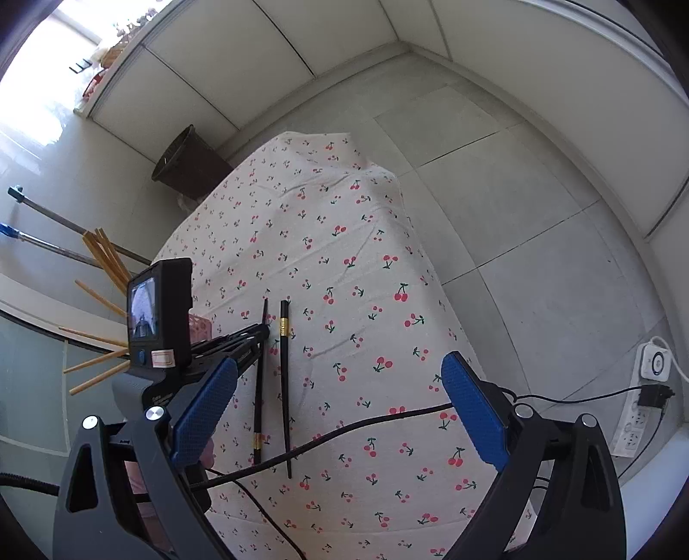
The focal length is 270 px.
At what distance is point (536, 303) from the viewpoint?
0.386 m

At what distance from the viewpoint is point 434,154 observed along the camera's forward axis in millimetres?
585

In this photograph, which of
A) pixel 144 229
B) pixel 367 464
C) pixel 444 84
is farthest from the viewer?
pixel 144 229

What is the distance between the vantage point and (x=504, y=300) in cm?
41.8

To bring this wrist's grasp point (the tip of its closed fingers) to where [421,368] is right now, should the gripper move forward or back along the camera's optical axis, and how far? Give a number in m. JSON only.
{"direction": "forward", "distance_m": 0.077}

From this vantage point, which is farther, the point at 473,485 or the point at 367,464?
the point at 367,464

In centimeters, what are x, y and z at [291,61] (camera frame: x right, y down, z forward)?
(-19.4, -88.9, 76.4)

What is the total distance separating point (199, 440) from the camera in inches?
2.76

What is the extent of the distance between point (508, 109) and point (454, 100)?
173 millimetres

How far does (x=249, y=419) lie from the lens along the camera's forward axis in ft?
0.888

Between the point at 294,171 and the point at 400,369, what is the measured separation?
0.985 ft

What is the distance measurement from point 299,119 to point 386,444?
1.126 metres

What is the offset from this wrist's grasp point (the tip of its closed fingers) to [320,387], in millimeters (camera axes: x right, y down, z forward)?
(-20, 64, 116)

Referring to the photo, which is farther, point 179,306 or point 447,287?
point 447,287

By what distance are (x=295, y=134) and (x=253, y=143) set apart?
30.26 inches

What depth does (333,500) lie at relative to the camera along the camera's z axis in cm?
19.6

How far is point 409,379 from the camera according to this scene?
0.687 feet

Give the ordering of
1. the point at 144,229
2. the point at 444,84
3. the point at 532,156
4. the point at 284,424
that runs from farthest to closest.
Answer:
the point at 144,229, the point at 444,84, the point at 532,156, the point at 284,424

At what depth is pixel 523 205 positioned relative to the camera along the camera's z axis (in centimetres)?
44.4

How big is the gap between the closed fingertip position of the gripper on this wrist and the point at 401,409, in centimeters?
11.4

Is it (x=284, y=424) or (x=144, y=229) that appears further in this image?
(x=144, y=229)

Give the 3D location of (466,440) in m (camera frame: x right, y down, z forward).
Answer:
(0.101, 0.125, 0.168)

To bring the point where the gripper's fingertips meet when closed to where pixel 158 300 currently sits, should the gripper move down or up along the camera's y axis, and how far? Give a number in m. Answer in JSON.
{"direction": "up", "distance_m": 0.026}

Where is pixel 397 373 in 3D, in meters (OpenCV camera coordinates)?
(0.050, 0.077, 0.216)

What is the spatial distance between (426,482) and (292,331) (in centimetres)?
20.5

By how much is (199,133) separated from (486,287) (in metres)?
1.221

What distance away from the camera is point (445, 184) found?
0.547m
